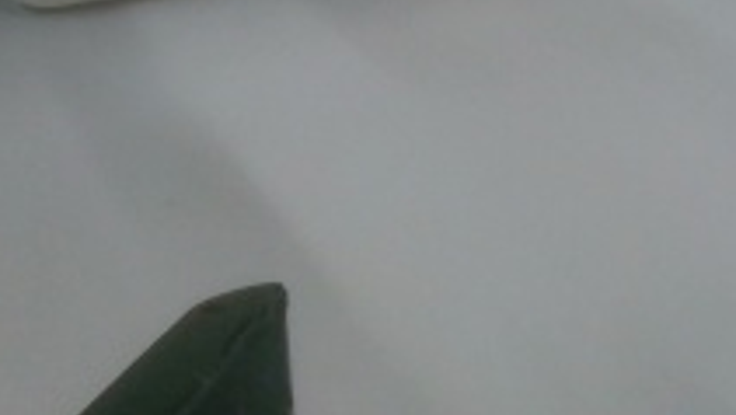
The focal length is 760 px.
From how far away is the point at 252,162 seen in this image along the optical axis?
284mm

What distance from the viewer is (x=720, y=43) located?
1.186 ft

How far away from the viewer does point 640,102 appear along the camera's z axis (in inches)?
12.65

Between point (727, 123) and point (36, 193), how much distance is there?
26.7cm

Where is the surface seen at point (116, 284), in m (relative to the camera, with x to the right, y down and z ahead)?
(-0.074, 0.024, 0.240)

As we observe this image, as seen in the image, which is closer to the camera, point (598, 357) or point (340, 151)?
point (598, 357)

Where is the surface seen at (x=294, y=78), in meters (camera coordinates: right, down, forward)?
(-0.028, -0.052, 0.325)

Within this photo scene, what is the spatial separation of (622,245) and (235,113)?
0.155 metres

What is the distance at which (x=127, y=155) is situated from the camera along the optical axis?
28.6cm

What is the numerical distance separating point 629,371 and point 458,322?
2.12 inches

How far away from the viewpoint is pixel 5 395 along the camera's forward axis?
211mm

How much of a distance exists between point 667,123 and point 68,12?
26.1cm

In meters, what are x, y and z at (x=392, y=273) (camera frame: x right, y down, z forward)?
(0.009, 0.021, 0.244)

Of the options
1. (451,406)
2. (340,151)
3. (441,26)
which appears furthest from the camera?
(441,26)

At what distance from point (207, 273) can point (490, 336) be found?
89mm

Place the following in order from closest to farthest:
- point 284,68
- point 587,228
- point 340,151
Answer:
point 587,228 → point 340,151 → point 284,68

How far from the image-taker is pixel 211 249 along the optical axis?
25.2 cm

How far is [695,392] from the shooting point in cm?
21.0

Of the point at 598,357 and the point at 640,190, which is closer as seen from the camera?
the point at 598,357

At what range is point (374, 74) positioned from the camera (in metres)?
0.329

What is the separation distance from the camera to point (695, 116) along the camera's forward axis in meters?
0.315

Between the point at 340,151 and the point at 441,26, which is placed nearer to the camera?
the point at 340,151

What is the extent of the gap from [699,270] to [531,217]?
0.061 meters
